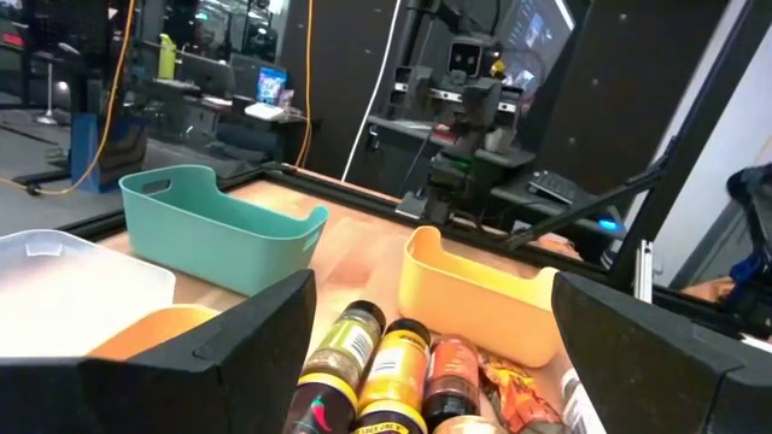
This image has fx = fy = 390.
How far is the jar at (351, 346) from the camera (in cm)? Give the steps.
Physical size: about 4.1 cm
Edges: (326, 334), (371, 355)
Size in the image = sqrt((371 - 326)^2 + (355 - 334)^2) = 50 px
Depth = focal length * physical size / size in the image = 390 * 4.1 / 50 = 32.0 cm
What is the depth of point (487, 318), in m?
0.436
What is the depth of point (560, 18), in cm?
139.1
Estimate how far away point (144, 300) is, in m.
0.322
